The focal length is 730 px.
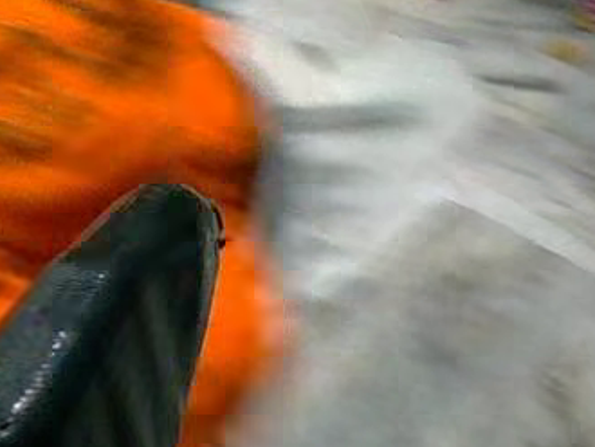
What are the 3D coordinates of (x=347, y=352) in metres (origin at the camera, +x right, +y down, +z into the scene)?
(0.069, 0.174, 0.994)

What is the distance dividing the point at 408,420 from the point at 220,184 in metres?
0.679

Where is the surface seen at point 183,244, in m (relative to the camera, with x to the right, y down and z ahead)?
(-0.013, 0.002, 0.086)

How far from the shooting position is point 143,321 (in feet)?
0.247

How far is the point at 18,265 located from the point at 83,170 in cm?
4.2

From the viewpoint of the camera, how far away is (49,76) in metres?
0.303

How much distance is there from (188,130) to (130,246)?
25.0cm

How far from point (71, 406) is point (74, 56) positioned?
273mm

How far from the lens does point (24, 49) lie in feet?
1.000

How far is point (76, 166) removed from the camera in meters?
0.288

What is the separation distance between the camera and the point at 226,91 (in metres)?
0.355

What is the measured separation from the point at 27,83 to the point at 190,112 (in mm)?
65

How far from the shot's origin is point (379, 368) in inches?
38.60

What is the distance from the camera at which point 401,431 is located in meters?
0.916

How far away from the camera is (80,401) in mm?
64

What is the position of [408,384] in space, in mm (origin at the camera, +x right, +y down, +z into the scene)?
(149, 215, 966)

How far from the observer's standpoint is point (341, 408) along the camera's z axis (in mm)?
933
